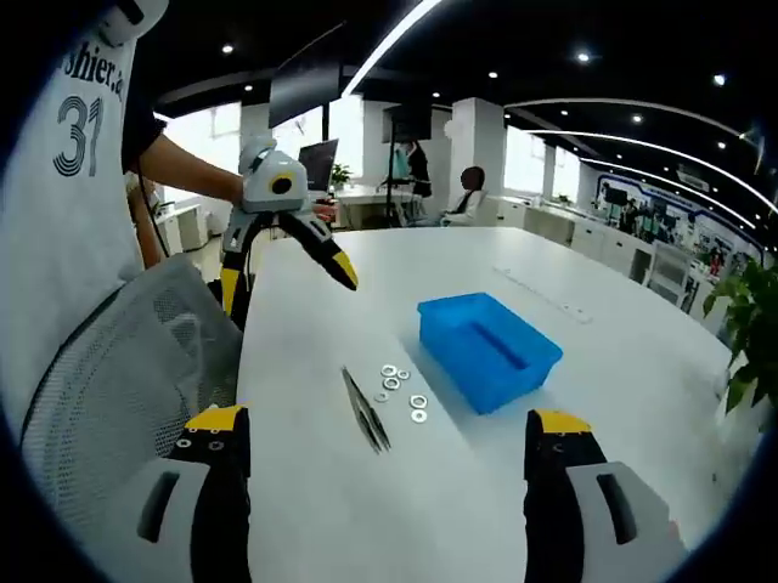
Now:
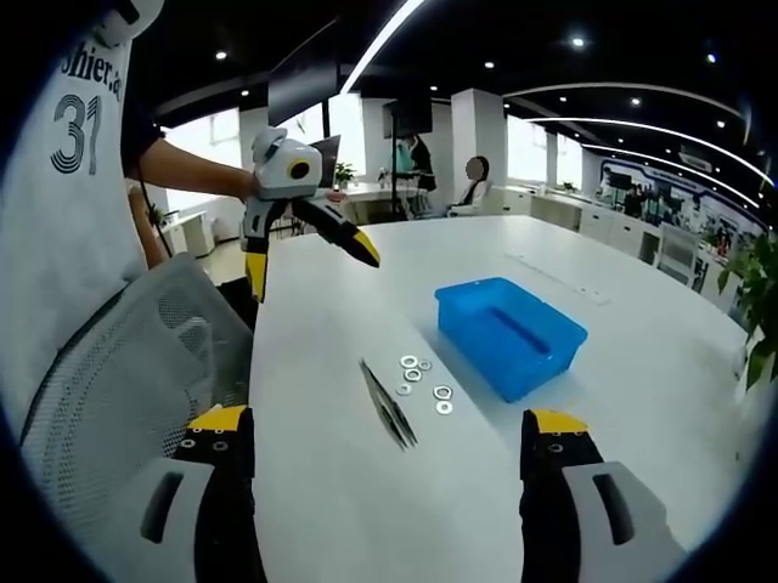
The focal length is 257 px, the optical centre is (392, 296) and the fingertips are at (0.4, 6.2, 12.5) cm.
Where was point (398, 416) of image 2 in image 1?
[375, 421]
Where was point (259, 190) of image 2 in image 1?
[243, 202]
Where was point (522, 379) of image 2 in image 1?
[496, 393]
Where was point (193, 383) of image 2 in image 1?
[183, 377]
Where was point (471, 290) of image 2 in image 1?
[453, 305]
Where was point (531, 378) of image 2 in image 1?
[505, 392]
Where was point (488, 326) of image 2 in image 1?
[468, 340]
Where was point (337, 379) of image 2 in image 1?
[320, 386]
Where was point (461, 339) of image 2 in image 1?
[440, 352]
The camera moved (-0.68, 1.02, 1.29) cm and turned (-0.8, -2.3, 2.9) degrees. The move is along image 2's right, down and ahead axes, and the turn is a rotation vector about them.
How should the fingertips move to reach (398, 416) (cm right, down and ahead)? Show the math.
Match in image 1: (375, 421)
Lens distortion: small
Corrected for the turn = (375, 421) rotated by (0.8, 2.3, -2.9) degrees = (392, 417)
Parallax in x = 392 - 398 = -6 px, too small to triangulate
Estimated depth ~ 22.1 cm
Right of the camera ~ 0.6 cm
Down from the camera ~ 11.1 cm
Offset = (right, down, depth) - fingertips = (0.6, 11.1, 22.1) - (0.4, 6.2, 12.5) = (0.2, 4.9, 9.6) cm
Would the fingertips close on that exact spot? no
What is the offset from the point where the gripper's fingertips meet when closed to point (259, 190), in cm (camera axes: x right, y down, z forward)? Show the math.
Match in image 1: (243, 202)
Lens distortion: too large to triangulate
Estimated depth ~ 24.4 cm
Right of the camera ~ -14.9 cm
Down from the camera ~ -12.0 cm
Offset = (right, down, depth) - fingertips = (-14.9, -12.0, 24.4) - (0.4, 6.2, 12.5) = (-15.3, -18.2, 11.9) cm
Would the fingertips close on that exact spot? no
